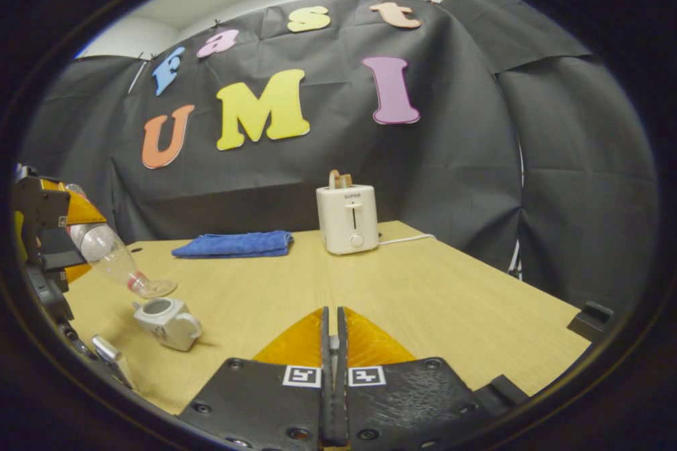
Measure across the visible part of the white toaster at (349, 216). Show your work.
Physical size ≈ 13.2 cm
Edges: (319, 220), (375, 214)
Size in pixels = √((375 − 319)² + (220 − 214)²) = 56 px
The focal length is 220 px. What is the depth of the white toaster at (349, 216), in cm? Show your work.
Distance from the camera = focal length × physical size / size in pixels = 220 × 13.2 / 56 = 51.9 cm
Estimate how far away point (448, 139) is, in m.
0.63
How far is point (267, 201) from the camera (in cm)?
76.3
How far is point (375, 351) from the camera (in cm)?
8.1
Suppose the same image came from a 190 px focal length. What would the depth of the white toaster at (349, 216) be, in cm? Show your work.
Distance from the camera = focal length × physical size / size in pixels = 190 × 13.2 / 56 = 44.8 cm
